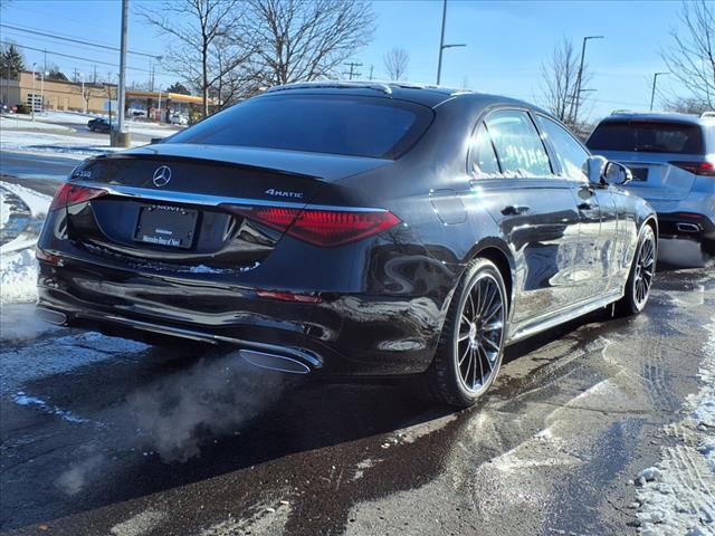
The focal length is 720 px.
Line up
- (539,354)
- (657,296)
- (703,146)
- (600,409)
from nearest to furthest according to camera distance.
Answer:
1. (600,409)
2. (539,354)
3. (657,296)
4. (703,146)

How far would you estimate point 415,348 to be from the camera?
10.4 ft

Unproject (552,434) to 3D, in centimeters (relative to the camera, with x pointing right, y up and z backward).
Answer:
(93, -80, -346)

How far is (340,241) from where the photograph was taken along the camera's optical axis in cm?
288

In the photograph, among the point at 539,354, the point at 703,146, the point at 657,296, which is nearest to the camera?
the point at 539,354

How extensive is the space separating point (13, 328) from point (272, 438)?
2308 mm

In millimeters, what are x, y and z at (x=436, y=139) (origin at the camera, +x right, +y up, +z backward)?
(382, 626, -3514)

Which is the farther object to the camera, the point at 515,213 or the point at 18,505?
the point at 515,213

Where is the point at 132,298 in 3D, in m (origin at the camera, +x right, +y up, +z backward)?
(-0.96, -0.13, -3.10)

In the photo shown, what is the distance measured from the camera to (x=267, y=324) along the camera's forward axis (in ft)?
9.48

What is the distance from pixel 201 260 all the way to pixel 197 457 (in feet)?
2.72

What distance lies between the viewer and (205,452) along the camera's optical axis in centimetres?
309

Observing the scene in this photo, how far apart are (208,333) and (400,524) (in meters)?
1.08

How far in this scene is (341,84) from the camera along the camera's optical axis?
14.2ft

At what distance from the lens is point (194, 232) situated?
2.99 meters

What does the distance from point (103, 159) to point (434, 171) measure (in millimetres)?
1549

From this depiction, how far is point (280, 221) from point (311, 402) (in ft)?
4.10

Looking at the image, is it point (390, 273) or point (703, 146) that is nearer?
point (390, 273)

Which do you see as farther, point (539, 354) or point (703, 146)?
point (703, 146)

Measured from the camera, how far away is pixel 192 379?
13.1ft

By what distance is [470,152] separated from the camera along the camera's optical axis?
3.71 meters

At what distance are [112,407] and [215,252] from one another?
1.11m

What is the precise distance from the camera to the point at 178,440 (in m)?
3.19
